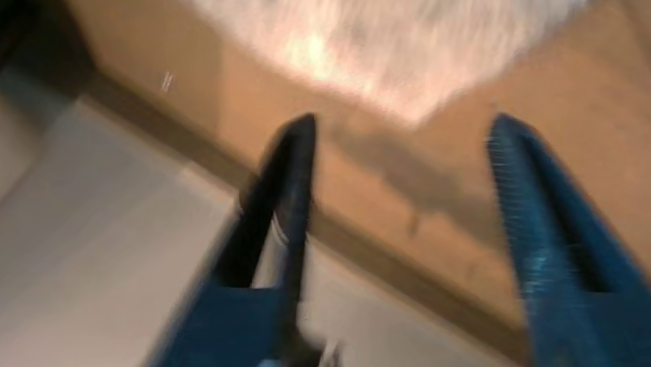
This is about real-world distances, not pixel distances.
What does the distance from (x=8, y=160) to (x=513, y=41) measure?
644 mm

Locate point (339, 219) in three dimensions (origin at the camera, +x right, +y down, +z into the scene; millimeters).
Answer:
(24, 56, 795)

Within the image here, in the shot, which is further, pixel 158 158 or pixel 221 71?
pixel 158 158

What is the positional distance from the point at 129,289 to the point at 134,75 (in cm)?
30.1

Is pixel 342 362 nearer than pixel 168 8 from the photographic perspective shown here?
No

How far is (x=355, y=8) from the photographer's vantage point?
308mm

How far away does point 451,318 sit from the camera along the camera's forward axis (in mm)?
797

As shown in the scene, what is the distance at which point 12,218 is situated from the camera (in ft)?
2.370

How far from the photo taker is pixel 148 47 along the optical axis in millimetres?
605

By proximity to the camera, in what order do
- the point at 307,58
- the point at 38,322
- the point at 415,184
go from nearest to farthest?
the point at 307,58 < the point at 415,184 < the point at 38,322

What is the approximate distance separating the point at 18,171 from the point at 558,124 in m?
0.678

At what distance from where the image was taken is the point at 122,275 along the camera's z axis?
73.4 centimetres

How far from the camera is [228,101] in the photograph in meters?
0.620

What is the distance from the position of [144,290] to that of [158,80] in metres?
0.292

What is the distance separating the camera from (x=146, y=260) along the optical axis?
744mm

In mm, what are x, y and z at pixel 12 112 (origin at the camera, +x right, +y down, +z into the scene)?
(-373, -86, 629)

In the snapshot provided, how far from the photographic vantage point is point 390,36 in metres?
0.314

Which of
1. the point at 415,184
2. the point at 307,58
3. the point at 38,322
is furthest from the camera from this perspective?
the point at 38,322

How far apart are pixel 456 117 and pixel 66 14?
54.2cm

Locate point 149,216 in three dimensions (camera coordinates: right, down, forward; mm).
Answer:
(-252, 47, 756)

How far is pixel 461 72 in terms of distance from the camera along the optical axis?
31.0cm

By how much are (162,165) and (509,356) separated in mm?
619

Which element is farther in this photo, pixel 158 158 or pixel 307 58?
pixel 158 158
